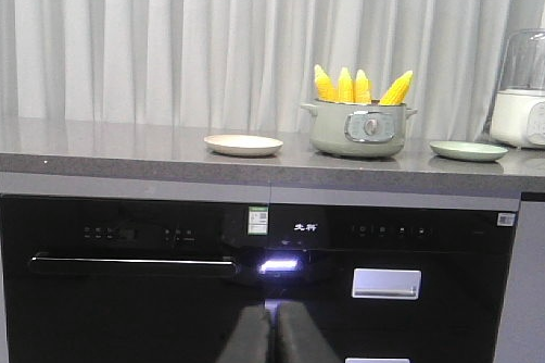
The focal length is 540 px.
Quick one: is the pot under 26 cm wide? True or false? -> true
